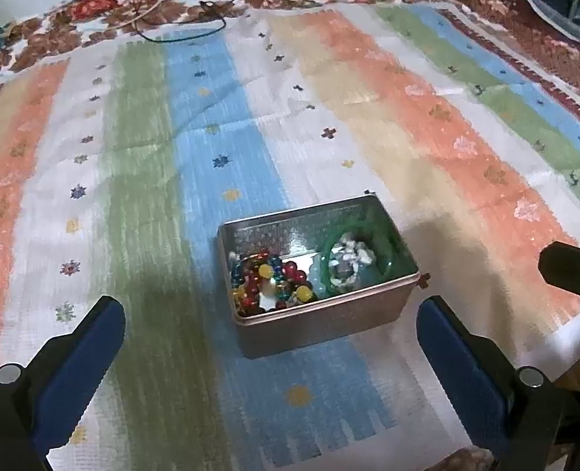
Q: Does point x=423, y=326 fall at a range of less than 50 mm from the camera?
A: Nope.
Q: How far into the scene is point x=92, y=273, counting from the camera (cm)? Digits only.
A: 32.1
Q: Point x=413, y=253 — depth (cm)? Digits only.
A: 34.2
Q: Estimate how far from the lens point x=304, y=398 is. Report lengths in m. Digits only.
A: 0.256
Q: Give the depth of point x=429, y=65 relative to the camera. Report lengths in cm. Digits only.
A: 59.8
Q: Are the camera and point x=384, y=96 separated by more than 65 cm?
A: Nope.
